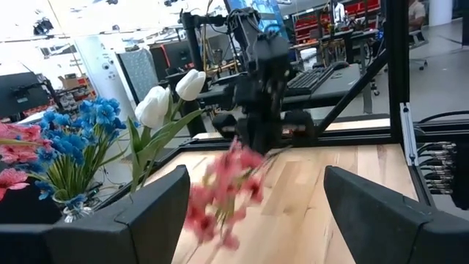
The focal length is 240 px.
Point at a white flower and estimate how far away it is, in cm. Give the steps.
Position in the image: (189, 85)
Opposite edges: (181, 98), (198, 72)
Apparent size = √((198 - 181)² + (98 - 72)²) = 31 px
True size ≈ 4.5 cm
Distance = focal length × true size / apparent size = 240 × 4.5 / 31 = 34.8 cm
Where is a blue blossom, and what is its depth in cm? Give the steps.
Position in the image: (105, 114)
Opposite edges: (97, 114), (115, 114)
Apparent size = 115 - 97 = 18 px
True size ≈ 3.0 cm
Distance = focal length × true size / apparent size = 240 × 3.0 / 18 = 40.0 cm
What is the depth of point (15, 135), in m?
0.320
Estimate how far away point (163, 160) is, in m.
0.857
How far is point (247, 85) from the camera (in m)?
0.396
